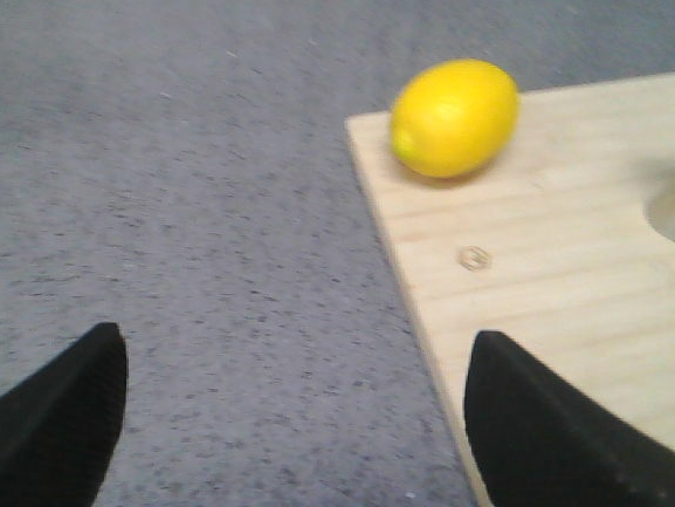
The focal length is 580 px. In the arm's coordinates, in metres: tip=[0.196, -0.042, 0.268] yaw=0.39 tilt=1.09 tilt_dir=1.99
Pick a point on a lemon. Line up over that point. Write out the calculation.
Lemon: pixel (453, 121)
Where the gripper would land: below the picture
Gap right in the picture ≈ 0.080 m
Gap up in the picture ≈ 0.192 m
Picture right, in the arm's axes = (cos(yaw), sin(yaw)) = (cos(0.39), sin(0.39)) = (0.925, 0.380)
Picture up, in the arm's axes = (-sin(yaw), cos(yaw)) = (-0.380, 0.925)
Move = gap right × picture right + gap up × picture up = 0.080 × (0.925, 0.380) + 0.192 × (-0.380, 0.925) = (0.001, 0.208) m
Goal = tip + move = (0.196, -0.042) + (0.001, 0.208) = (0.197, 0.166) m
Length of the move = √(0.001² + 0.208²) = 0.208 m
Lined up before the move (within 0.02 m)? 0.208 ≥ 0.02, so no
